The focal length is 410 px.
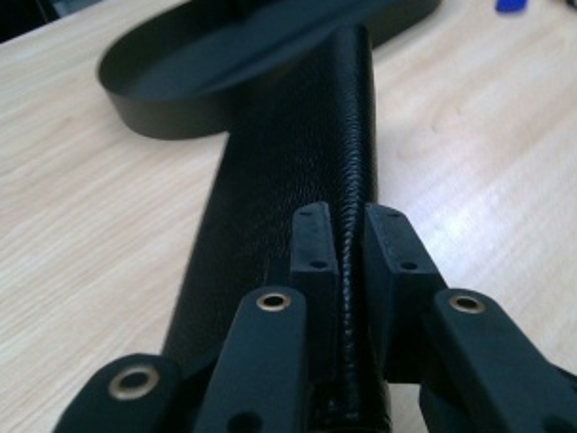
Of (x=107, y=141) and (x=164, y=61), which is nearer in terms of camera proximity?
(x=107, y=141)

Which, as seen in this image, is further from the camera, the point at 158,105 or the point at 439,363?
the point at 158,105

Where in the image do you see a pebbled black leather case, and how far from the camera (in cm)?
(302, 149), 17.9 cm

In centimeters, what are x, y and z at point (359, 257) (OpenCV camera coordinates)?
(1.9, 1.1, 10.9)

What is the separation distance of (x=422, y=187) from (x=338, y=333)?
0.132 metres

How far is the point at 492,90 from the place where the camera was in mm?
243

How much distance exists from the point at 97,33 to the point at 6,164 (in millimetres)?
203

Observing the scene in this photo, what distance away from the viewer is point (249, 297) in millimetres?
73

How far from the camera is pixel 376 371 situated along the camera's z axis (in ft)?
0.280

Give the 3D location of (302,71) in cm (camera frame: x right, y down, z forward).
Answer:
(0.8, -7.9, 22.3)

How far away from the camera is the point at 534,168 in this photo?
0.645 feet

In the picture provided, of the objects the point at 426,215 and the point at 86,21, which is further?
the point at 86,21

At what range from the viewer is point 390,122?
0.242m

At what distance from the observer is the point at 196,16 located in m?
0.359

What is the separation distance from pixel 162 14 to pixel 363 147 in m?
0.264

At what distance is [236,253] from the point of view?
0.163 m

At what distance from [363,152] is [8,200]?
0.230 meters

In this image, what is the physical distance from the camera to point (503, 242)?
0.173m
